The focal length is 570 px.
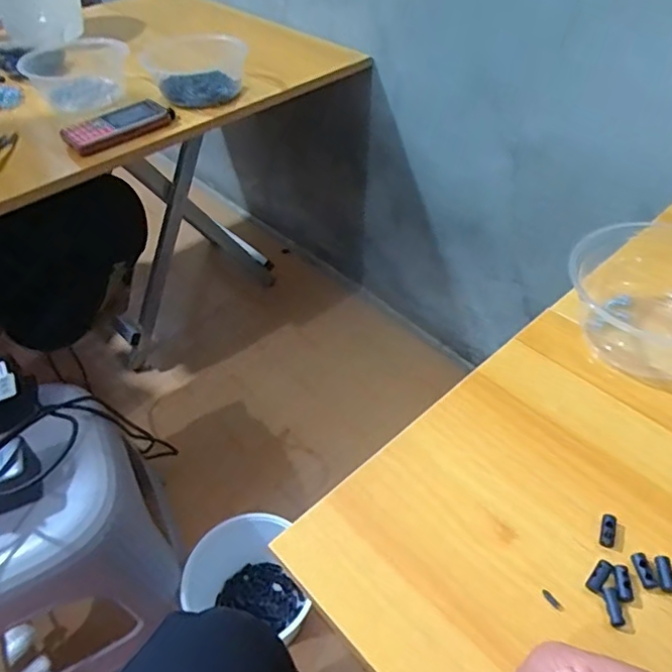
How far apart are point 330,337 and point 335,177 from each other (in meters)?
0.317

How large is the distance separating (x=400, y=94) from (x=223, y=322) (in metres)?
0.596

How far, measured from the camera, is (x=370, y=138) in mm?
928

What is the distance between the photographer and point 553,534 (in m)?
0.331

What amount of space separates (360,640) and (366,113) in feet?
2.603

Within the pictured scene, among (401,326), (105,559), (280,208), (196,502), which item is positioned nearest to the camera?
(105,559)

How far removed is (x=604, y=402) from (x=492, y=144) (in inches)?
17.83

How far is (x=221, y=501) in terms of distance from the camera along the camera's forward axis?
36.49 inches

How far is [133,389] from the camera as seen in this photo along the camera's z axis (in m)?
1.061

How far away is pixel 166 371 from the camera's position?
1.085m

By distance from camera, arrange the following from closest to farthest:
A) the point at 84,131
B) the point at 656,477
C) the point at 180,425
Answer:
the point at 656,477 < the point at 84,131 < the point at 180,425

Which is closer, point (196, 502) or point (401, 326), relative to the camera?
point (196, 502)

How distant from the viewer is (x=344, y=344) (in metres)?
1.143

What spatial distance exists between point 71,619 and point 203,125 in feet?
2.194

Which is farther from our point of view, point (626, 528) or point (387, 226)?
point (387, 226)

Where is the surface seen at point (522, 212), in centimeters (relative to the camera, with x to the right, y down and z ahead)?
(25.5, -17.0, 77.6)

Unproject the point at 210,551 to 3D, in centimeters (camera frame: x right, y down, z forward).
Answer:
(-16.3, 28.0, 73.5)

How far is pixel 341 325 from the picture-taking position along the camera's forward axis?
1.175 meters

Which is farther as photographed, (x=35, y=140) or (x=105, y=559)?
(x=35, y=140)

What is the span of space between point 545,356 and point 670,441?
0.321ft

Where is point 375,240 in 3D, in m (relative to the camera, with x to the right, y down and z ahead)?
(0.076, -0.183, 1.085)

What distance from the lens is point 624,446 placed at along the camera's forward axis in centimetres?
36.8

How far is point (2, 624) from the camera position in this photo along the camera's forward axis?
526 millimetres
